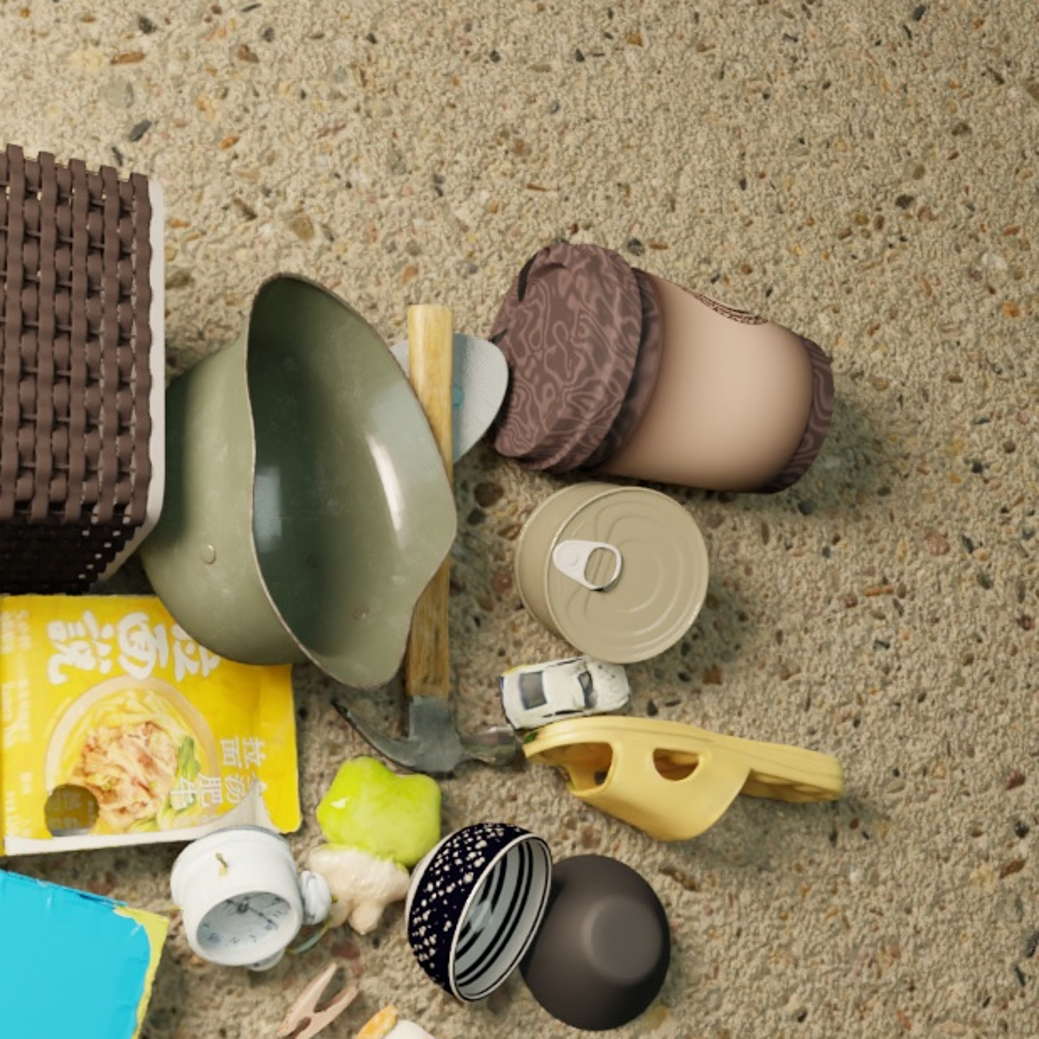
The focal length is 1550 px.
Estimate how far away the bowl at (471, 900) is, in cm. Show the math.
Edges: (479, 822), (479, 1000)
Actual size parallel to the image plane ≈ 12.1 cm
Apparent size = 1000 − 822 = 178 px
Distance = focal length × actual size / apparent size = 1550 × 12.1 / 178 = 105.4 cm
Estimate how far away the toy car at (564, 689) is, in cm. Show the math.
Edges: (501, 702), (627, 677)
Actual size parallel to the image plane ≈ 9.6 cm
Apparent size = √((627 − 501)² + (702 − 677)²) = 128 px
Distance = focal length × actual size / apparent size = 1550 × 9.6 / 128 = 116.2 cm
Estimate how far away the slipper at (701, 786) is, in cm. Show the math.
Edges: (529, 736), (837, 798)
Actual size parallel to the image plane ≈ 22.8 cm
Apparent size = √((837 − 529)² + (798 − 736)²) = 314 px
Distance = focal length × actual size / apparent size = 1550 × 22.8 / 314 = 112.5 cm
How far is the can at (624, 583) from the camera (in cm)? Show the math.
Edges: (514, 572), (709, 572)
Actual size parallel to the image plane ≈ 14.4 cm
Apparent size = 709 − 514 = 195 px
Distance = focal length × actual size / apparent size = 1550 × 14.4 / 195 = 114.5 cm
